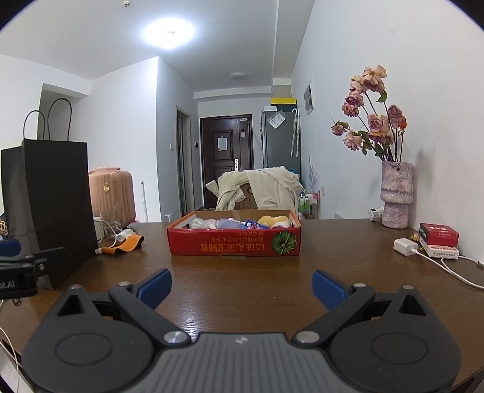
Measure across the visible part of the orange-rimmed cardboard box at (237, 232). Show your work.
Actual size ≈ 30.9 cm
Opposite edges: (167, 234), (300, 232)
Size in the image = √((300 − 167)² + (234 − 232)²) = 133 px
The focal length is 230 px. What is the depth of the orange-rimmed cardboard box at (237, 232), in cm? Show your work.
Depth = focal length × actual size ÷ size in the image = 230 × 30.9 ÷ 133 = 53.4 cm
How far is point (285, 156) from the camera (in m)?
3.033
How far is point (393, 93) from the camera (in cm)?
64.6
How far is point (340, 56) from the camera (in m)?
1.078
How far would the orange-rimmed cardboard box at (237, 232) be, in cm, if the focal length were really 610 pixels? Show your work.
Depth = focal length × actual size ÷ size in the image = 610 × 30.9 ÷ 133 = 141.7 cm
